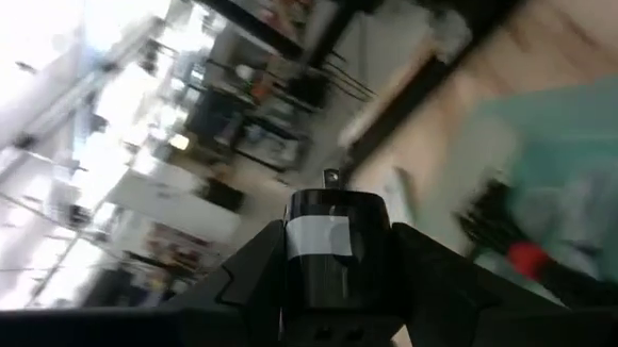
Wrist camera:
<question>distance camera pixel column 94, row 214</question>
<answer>approx. 158.6 inches</answer>
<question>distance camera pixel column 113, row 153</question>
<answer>approx. 161.7 inches</answer>
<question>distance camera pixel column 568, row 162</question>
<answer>approx. 11.9 inches</answer>
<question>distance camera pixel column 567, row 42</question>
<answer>approx. 14.8 inches</answer>
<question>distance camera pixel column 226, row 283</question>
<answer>approx. 2.6 inches</answer>
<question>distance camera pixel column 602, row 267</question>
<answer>approx. 9.4 inches</answer>
